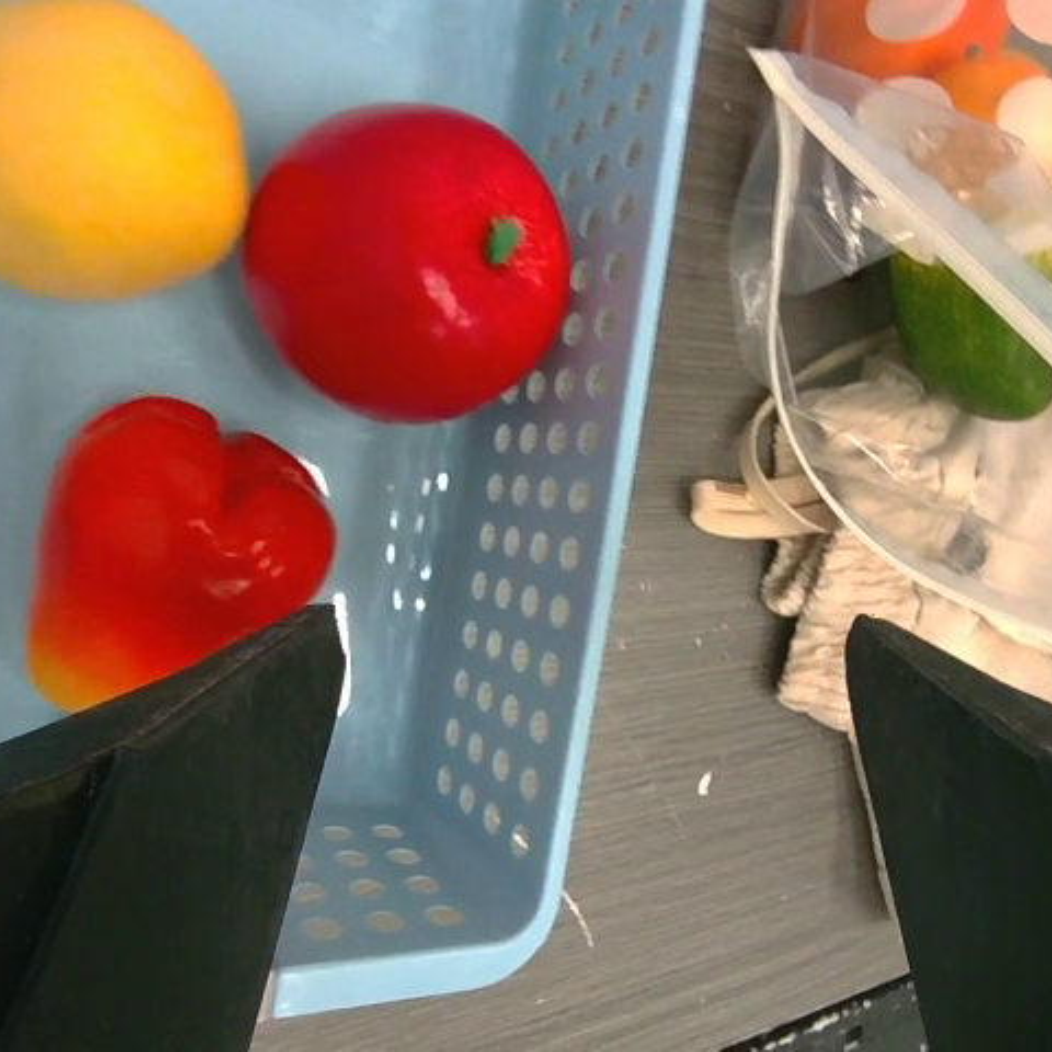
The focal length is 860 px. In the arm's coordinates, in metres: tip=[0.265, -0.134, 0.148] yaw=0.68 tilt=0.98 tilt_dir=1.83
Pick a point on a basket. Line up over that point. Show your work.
Basket: at (470, 586)
Where the gripper would land: (371, 574)
Offset right in the image: about 0.026 m
Offset up in the image: about -0.003 m
Image right, in the arm's axes = (cos(yaw), sin(yaw)) = (cos(0.68), sin(0.68)) = (0.778, 0.629)
Image up, in the arm's axes = (-sin(yaw), cos(yaw)) = (-0.629, 0.778)
Move = offset right * image right + offset up * image up = 0.026 * (0.778, 0.629) + (-0.003) * (-0.629, 0.778) = (0.022, 0.014) m
Target = tip + move = (0.265, -0.134) + (0.022, 0.014) = (0.287, -0.120) m
Distance to move = sqrt(0.022^2 + 0.014^2) = 0.026 m
Lined up before the move (within 0.02 m)? 0.026 >= 0.02, so no
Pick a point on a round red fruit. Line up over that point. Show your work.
Round red fruit: at (408, 242)
Where the gripper would land: (371, 574)
Offset right in the image: about -0.014 m, ignoring height (the point only appears right of the landing spot because of the viewpoint)
Offset up in the image: about 0.078 m
Image right, in the arm's axes = (cos(yaw), sin(yaw)) = (cos(0.68), sin(0.68)) = (0.778, 0.629)
Image up, in the arm's axes = (-sin(yaw), cos(yaw)) = (-0.629, 0.778)
Move = offset right * image right + offset up * image up = -0.014 * (0.778, 0.629) + 0.078 * (-0.629, 0.778) = (-0.060, 0.052) m
Target = tip + move = (0.265, -0.134) + (-0.060, 0.052) = (0.205, -0.082) m
Distance to move = sqrt((-0.060)^2 + 0.052^2) = 0.079 m
Lined up before the move (within 0.02 m)? 0.079 >= 0.02, so no
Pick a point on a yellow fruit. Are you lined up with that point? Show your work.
Yellow fruit: at (75, 147)
Where the gripper would land: (371, 574)
Offset right in the image: about -0.077 m
Offset up in the image: about 0.089 m
Image right, in the arm's axes = (cos(yaw), sin(yaw)) = (cos(0.68), sin(0.68)) = (0.778, 0.629)
Image up, in the arm's axes = (-sin(yaw), cos(yaw)) = (-0.629, 0.778)
Move = offset right * image right + offset up * image up = -0.077 * (0.778, 0.629) + 0.089 * (-0.629, 0.778) = (-0.116, 0.021) m
Target = tip + move = (0.265, -0.134) + (-0.116, 0.021) = (0.149, -0.113) m
Distance to move = sqrt((-0.116)^2 + 0.021^2) = 0.118 m
Lined up (within 0.02 m)? 0.118 >= 0.02, so no
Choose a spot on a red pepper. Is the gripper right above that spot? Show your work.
Red pepper: at (189, 535)
Where the gripper would land: (371, 574)
Offset right in the image: about -0.056 m
Offset up in the image: about 0.014 m
Image right, in the arm's axes = (cos(yaw), sin(yaw)) = (cos(0.68), sin(0.68)) = (0.778, 0.629)
Image up, in the arm's axes = (-sin(yaw), cos(yaw)) = (-0.629, 0.778)
Move = offset right * image right + offset up * image up = -0.056 * (0.778, 0.629) + 0.014 * (-0.629, 0.778) = (-0.052, -0.024) m
Target = tip + move = (0.265, -0.134) + (-0.052, -0.024) = (0.213, -0.158) m
Distance to move = sqrt((-0.052)^2 + (-0.024)^2) = 0.057 m
Lined up (within 0.02 m)? 0.057 >= 0.02, so no
